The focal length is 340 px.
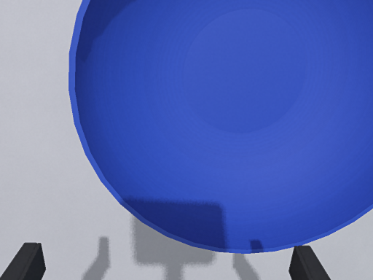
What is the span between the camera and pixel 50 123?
0.748 ft

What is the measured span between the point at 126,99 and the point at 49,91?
0.054 m

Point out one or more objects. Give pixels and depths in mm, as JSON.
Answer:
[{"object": "bowl", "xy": [228, 115], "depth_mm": 232}]

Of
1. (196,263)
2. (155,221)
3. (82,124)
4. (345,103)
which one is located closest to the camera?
(82,124)

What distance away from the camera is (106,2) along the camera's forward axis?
16.6 centimetres

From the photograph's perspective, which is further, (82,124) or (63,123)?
(63,123)

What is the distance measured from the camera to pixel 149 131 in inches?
8.64

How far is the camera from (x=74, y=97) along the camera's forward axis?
165 mm

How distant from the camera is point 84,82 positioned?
0.575 ft

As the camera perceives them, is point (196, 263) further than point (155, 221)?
Yes

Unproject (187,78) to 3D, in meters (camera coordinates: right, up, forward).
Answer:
(0.001, 0.040, 0.220)

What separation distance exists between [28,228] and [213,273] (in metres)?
0.152

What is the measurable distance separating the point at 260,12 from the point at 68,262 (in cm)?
23.3

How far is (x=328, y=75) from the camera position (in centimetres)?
22.5

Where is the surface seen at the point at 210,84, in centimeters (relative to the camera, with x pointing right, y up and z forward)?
(1.5, 3.6, 22.3)

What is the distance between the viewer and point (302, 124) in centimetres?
23.7

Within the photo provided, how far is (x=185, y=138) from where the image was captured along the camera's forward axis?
233mm

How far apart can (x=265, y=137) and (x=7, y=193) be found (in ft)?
0.616
